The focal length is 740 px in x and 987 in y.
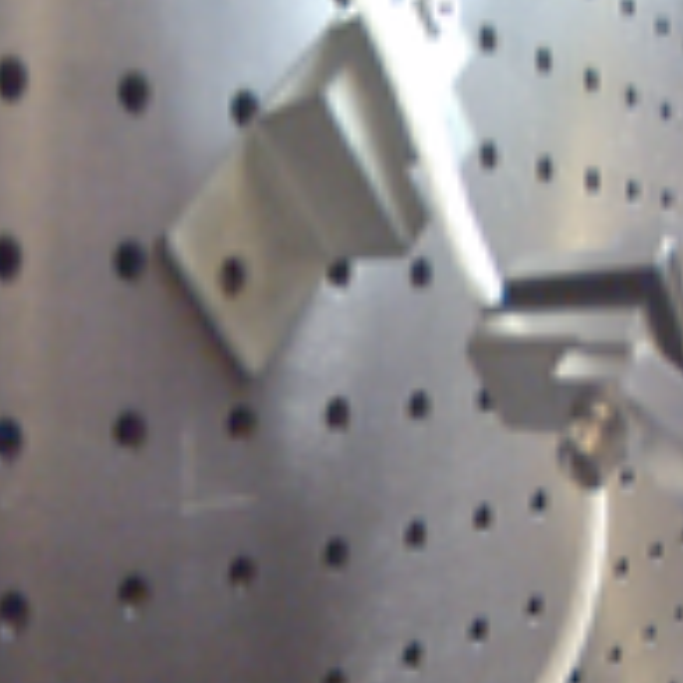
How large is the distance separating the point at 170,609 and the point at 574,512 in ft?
0.447

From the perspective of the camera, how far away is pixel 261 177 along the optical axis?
0.152 metres

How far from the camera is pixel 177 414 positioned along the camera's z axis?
14.6 centimetres

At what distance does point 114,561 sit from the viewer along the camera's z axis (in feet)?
0.456

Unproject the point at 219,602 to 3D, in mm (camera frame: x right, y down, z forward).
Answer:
(-26, 42, 153)

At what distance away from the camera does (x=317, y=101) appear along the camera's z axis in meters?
0.133

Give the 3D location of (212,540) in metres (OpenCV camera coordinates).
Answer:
(-0.027, 0.032, 0.152)

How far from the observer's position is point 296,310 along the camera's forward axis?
0.158 meters

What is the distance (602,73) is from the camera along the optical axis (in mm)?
228

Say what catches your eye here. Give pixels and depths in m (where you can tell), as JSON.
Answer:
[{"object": "cable", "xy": [574, 637]}, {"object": "grey bracket", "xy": [310, 184], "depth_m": 0.151}]

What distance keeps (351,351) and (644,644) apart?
16.9 cm

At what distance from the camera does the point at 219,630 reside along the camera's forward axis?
0.502 ft

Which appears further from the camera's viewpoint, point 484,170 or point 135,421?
point 484,170

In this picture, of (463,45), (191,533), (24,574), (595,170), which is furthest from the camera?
(595,170)

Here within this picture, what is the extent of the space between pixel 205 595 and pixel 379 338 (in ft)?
0.202

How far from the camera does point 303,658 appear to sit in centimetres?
16.6

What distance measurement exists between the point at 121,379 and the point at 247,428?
0.032 meters

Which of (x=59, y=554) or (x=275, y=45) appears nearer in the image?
(x=59, y=554)
